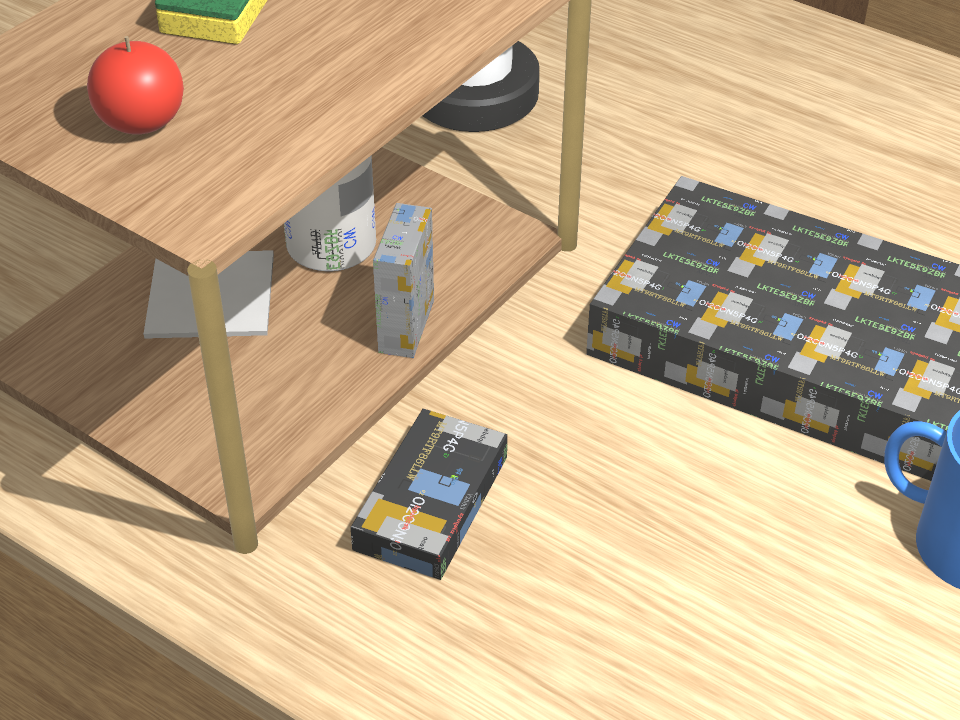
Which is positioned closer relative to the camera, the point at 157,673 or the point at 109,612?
the point at 109,612

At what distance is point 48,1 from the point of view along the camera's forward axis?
1598 mm

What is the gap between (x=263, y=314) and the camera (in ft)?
4.09

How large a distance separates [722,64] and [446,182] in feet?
1.07

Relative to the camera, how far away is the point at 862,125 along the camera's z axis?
1455 millimetres

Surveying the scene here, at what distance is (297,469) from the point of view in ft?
3.74

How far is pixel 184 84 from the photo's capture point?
1.06 meters

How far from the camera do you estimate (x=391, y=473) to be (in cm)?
111.9

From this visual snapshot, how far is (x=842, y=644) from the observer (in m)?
1.05

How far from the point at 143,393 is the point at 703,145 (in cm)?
55.7

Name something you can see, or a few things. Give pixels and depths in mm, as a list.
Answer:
- mug [935, 501]: 1065 mm
- tile [236, 292]: 1266 mm

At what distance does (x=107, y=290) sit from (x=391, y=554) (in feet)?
1.17

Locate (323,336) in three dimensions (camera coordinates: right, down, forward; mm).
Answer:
(-122, -18, 1237)

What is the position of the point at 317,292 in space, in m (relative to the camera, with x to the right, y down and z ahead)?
(-0.130, -0.054, 1.273)

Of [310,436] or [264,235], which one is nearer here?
[264,235]

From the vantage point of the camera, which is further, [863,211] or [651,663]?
[863,211]

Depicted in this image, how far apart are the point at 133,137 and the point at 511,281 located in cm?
37.1

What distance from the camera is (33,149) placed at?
1008 mm
